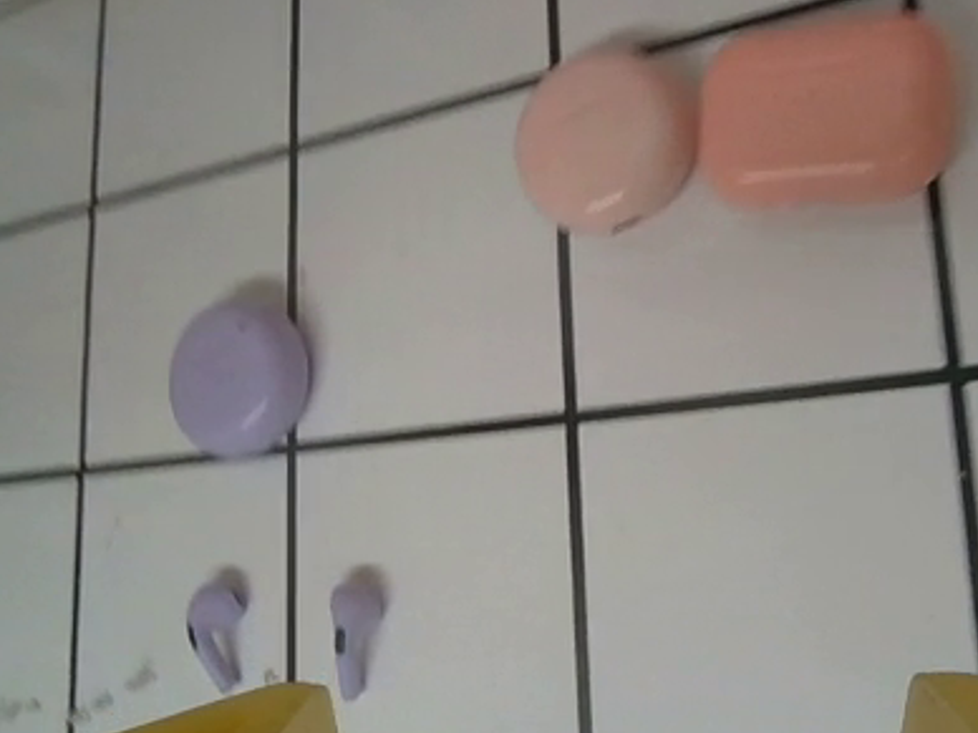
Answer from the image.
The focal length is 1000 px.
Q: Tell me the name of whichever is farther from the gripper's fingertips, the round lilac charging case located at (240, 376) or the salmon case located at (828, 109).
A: the round lilac charging case
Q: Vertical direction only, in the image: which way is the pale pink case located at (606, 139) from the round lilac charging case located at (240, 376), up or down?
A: up
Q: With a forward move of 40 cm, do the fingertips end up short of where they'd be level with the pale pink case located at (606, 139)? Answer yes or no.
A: no
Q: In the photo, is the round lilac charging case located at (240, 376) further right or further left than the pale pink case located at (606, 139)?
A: left
